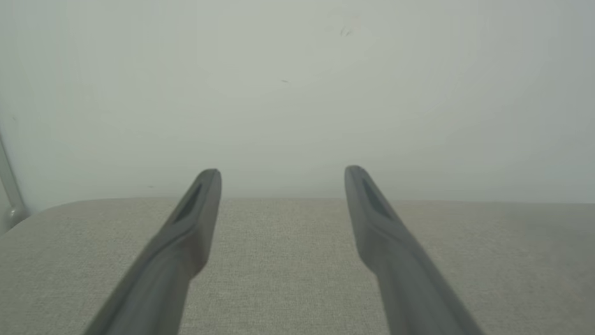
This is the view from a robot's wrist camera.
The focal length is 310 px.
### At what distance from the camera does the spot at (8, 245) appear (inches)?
15.1 inches

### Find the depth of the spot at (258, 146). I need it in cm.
63.0 centimeters

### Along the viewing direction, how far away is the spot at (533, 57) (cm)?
57.9 centimeters

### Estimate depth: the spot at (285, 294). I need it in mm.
314 millimeters

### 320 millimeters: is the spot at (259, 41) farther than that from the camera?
Yes

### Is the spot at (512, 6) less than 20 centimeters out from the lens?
No

